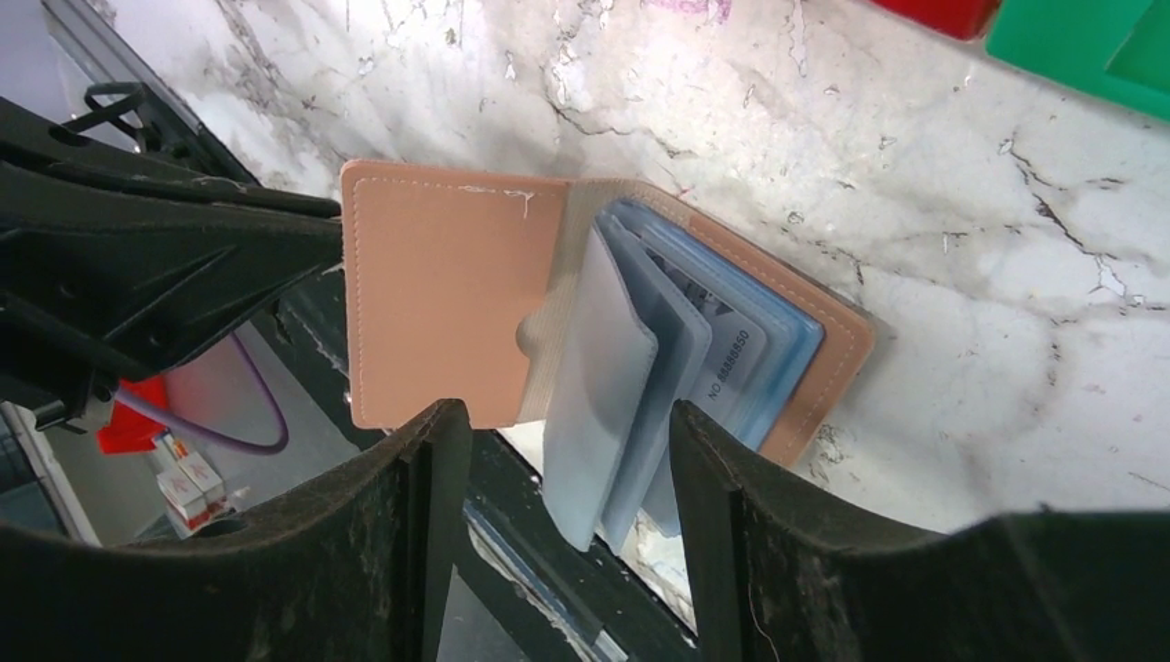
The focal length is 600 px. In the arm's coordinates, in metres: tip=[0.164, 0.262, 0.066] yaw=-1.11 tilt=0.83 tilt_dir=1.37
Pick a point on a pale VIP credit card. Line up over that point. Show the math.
Pale VIP credit card: pixel (737, 334)
Where the gripper would land: (598, 392)
Gap right in the picture: about 0.029 m
Gap up in the picture: about 0.018 m
Picture right, in the arm's axes = (cos(yaw), sin(yaw)) = (cos(-1.11), sin(-1.11)) = (0.445, -0.896)
Picture up, in the arm's axes = (-sin(yaw), cos(yaw)) = (0.896, 0.445)
Move = gap right * picture right + gap up * picture up = 0.029 * (0.445, -0.896) + 0.018 * (0.896, 0.445) = (0.029, -0.018) m
Target = tip + move = (0.164, 0.262) + (0.029, -0.018) = (0.193, 0.244) m
Distance to move = sqrt(0.029^2 + (-0.018)^2) = 0.034 m
Lined up already (within 0.02 m)? 0.034 >= 0.02, so no
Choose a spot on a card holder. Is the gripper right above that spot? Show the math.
Card holder: pixel (611, 344)
Where the gripper would land: (598, 392)
Gap right in the picture: about 0.004 m
Gap up in the picture: about 0.015 m
Picture right, in the arm's axes = (cos(yaw), sin(yaw)) = (cos(-1.11), sin(-1.11)) = (0.445, -0.896)
Picture up, in the arm's axes = (-sin(yaw), cos(yaw)) = (0.896, 0.445)
Move = gap right * picture right + gap up * picture up = 0.004 * (0.445, -0.896) + 0.015 * (0.896, 0.445) = (0.015, 0.003) m
Target = tip + move = (0.164, 0.262) + (0.015, 0.003) = (0.179, 0.265) m
Distance to move = sqrt(0.015^2 + 0.003^2) = 0.015 m
Lined up (within 0.02 m)? 0.015 < 0.02, so yes
